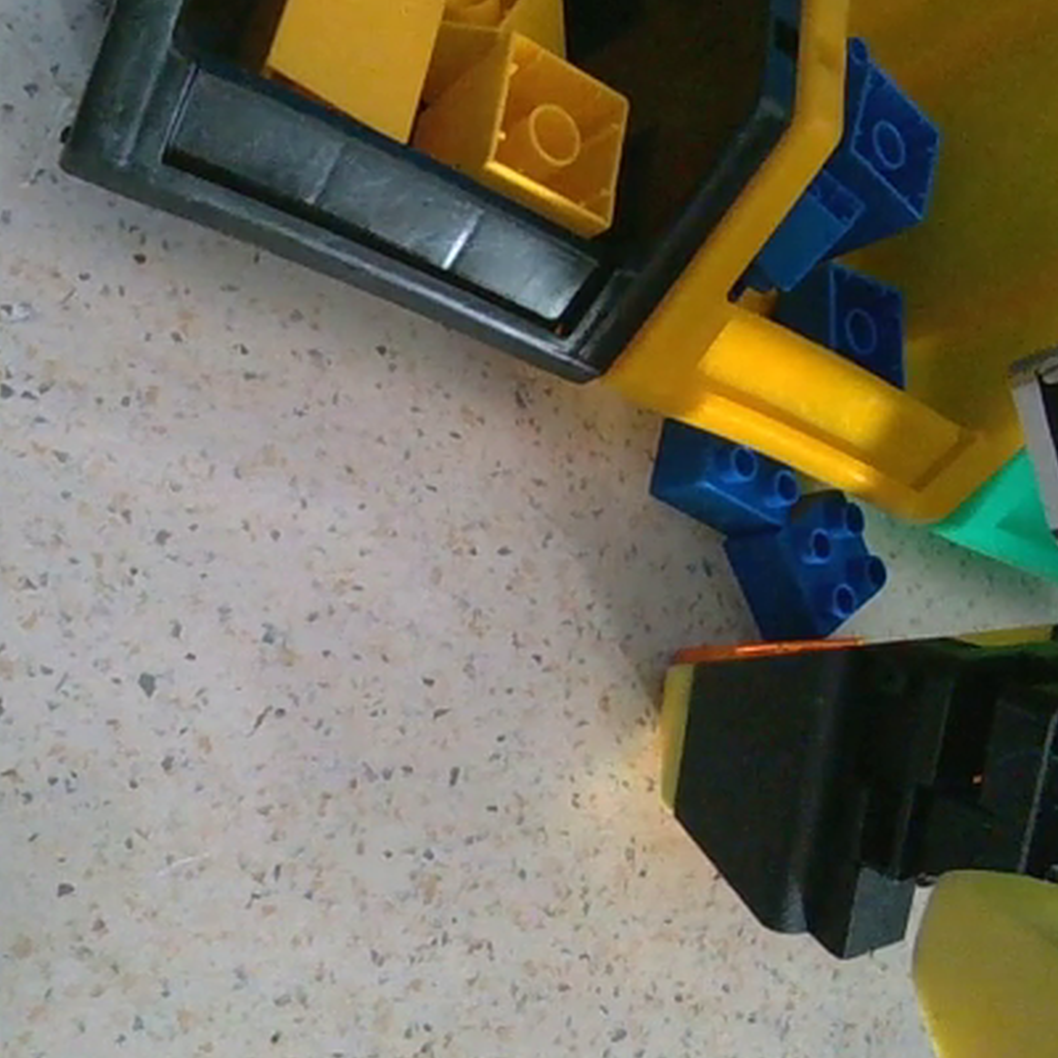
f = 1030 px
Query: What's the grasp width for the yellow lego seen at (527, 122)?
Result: Looks like 4.0 centimeters.
